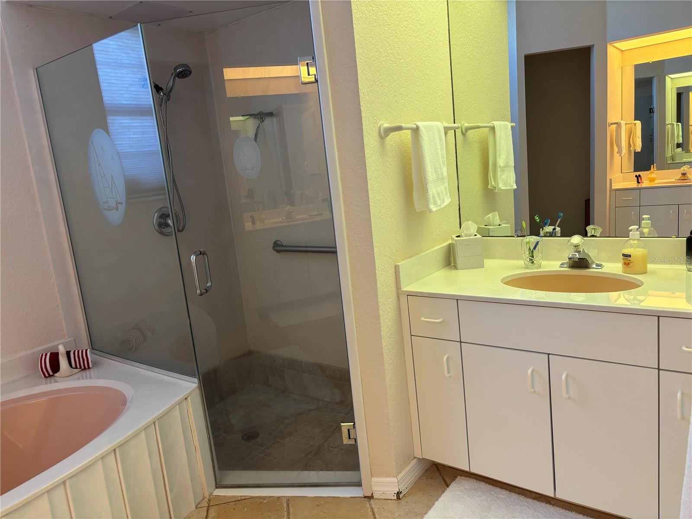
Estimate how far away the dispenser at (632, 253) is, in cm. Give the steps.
Edges: (634, 225), (634, 274)
Real size ~ 16.8 cm
Size in the image = 274 - 225 = 49 px
Focal length ~ 520 px
Distance = focal length * real size / size in the image = 520 * 16.8 / 49 = 178.3 cm
